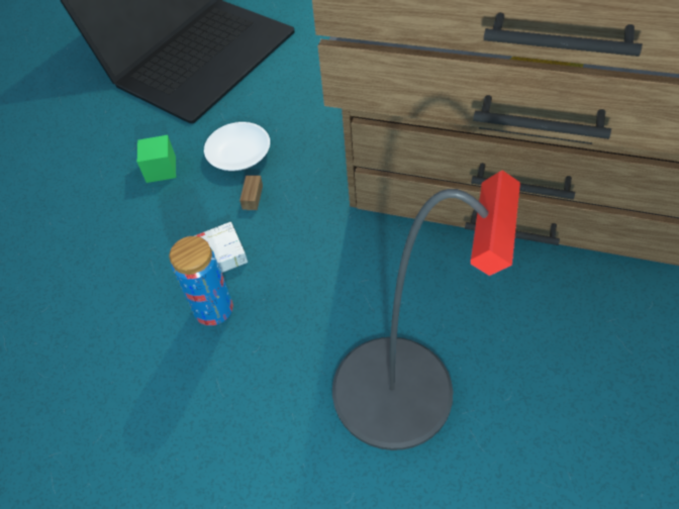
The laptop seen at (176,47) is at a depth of 54.5 inches.
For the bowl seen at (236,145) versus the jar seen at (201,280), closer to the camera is the jar.
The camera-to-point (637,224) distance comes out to 37.5 inches.
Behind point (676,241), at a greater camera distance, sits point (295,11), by 19.3 inches.
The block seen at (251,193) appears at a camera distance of 44.0 inches.
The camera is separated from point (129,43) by 52.7 inches.
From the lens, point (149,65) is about 53.5 inches away.
